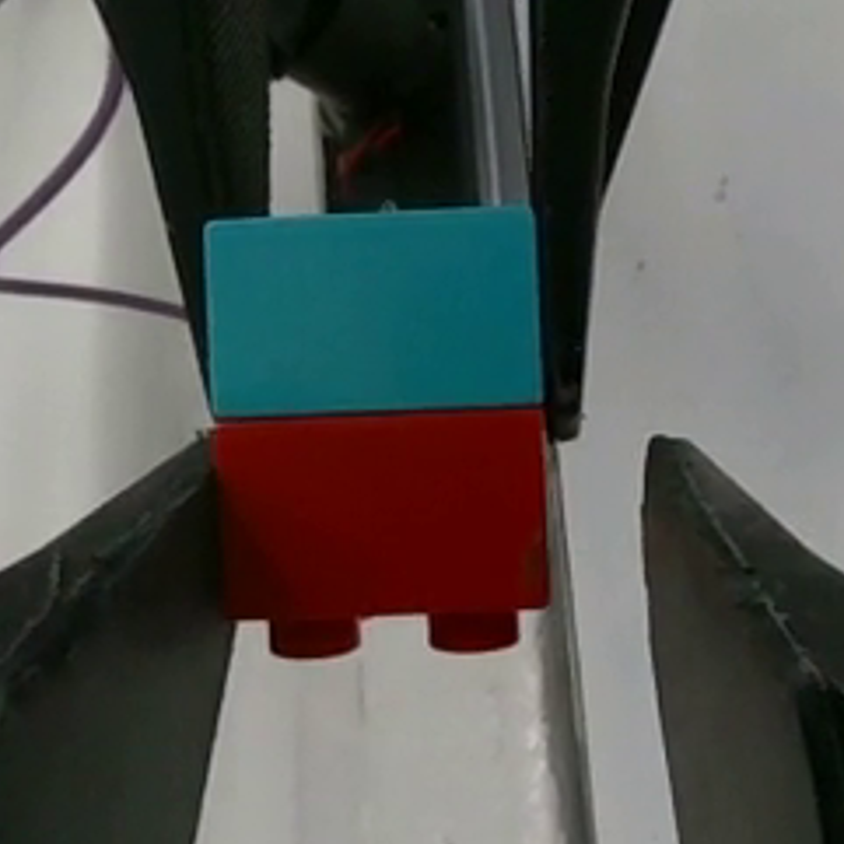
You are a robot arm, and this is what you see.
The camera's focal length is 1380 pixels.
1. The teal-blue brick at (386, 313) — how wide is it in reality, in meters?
Roughly 0.019 meters
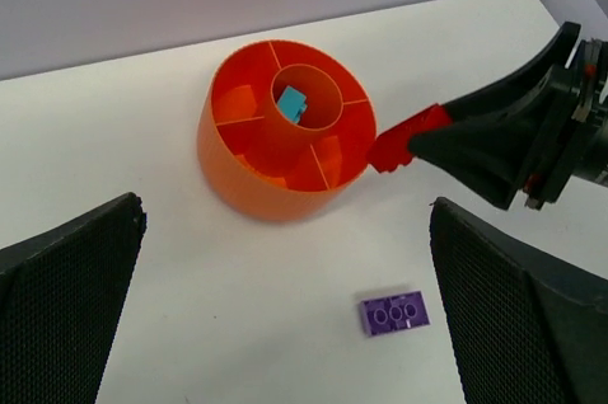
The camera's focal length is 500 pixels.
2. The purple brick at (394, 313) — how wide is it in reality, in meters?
Roughly 0.030 meters
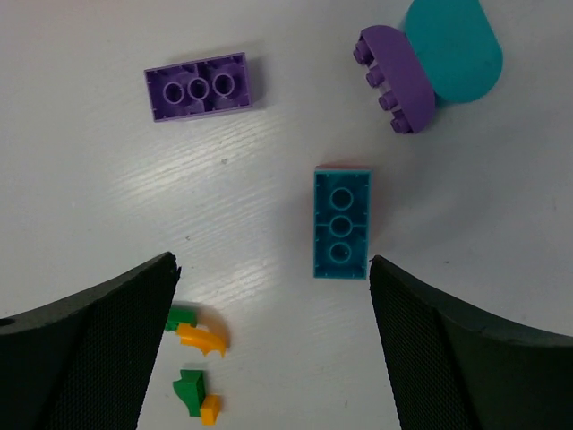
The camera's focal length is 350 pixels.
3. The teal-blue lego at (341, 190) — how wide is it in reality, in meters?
Roughly 0.031 meters
